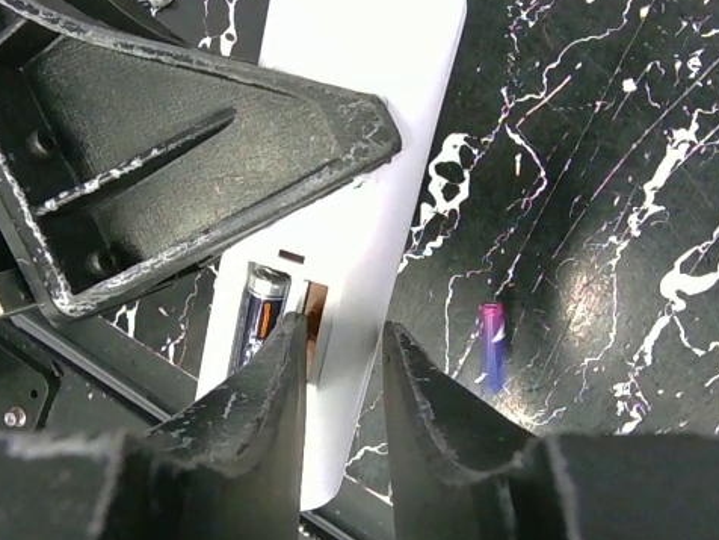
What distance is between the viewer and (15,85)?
13.5cm

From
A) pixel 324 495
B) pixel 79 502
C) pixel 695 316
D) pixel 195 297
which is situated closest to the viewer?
pixel 79 502

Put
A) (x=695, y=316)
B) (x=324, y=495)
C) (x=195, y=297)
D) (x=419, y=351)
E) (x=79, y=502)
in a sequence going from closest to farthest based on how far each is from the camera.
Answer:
(x=79, y=502) < (x=419, y=351) < (x=324, y=495) < (x=695, y=316) < (x=195, y=297)

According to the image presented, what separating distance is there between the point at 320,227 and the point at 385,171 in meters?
0.02

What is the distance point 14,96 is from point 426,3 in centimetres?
9.5

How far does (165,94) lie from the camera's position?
0.13 m

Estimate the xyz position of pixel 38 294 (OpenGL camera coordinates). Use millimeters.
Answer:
(-71, -5, -130)

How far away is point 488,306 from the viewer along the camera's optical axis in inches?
12.38

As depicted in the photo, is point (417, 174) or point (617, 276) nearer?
point (417, 174)

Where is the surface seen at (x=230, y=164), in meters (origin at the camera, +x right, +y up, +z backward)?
(-0.028, 0.023, -0.129)

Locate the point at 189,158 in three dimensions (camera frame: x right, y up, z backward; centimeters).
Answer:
(-3.8, 2.5, -13.2)

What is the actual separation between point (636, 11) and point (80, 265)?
284mm

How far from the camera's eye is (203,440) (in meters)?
0.08

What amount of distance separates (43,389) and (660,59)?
1.379 ft

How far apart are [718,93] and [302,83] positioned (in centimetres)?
24.6

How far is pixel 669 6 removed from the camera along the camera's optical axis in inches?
11.19

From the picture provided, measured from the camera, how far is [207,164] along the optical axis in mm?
130

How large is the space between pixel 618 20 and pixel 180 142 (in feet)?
0.83

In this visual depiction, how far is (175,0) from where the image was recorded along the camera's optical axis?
365mm

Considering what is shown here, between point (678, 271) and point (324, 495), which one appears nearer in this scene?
point (324, 495)

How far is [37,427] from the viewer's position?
1.322 ft

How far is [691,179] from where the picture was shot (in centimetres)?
28.5

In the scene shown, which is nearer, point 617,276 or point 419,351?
point 419,351
